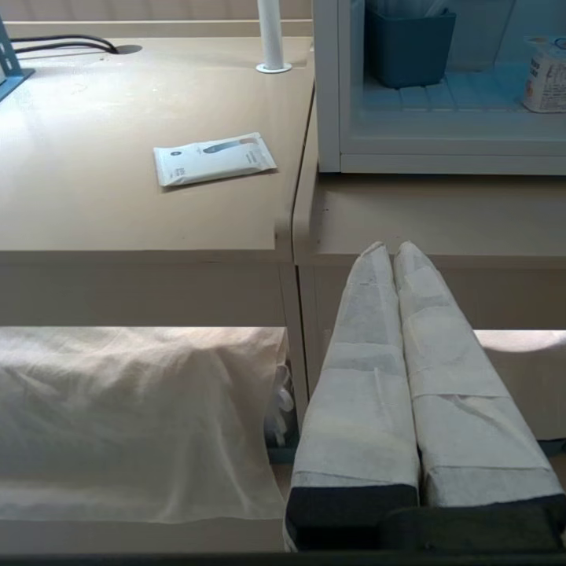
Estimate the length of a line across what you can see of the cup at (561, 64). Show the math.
Physical size ≈ 7.3 cm
Opposite edges: (559, 112), (563, 37)
Apparent size = √((563 - 559)² + (112 - 37)²) = 75 px
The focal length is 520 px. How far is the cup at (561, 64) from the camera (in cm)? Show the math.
Depth = focal length · physical size / apparent size = 520 · 7.3 / 75 = 50.6 cm
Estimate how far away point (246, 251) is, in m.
0.448
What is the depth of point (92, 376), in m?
0.750
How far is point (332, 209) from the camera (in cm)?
49.7
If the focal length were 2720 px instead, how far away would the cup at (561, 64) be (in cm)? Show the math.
Depth = focal length · physical size / apparent size = 2720 · 7.3 / 75 = 264.7 cm
